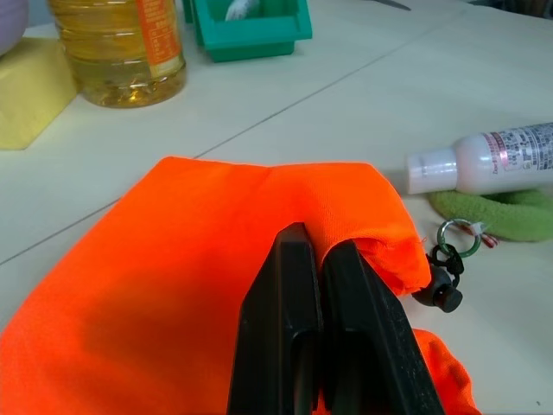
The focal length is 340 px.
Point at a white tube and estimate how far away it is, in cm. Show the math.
Pixel: (510, 160)
Edge pixels: (477, 134), (485, 193)
Size in pixels = √((485 - 477)² + (193 - 134)²) = 60 px
Physical size ≈ 3.5 cm
Distance from the camera = focal length · physical size / size in pixels = 340 · 3.5 / 60 = 19.8 cm
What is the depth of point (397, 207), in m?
0.103
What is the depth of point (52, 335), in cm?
13.2
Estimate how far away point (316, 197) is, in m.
0.098
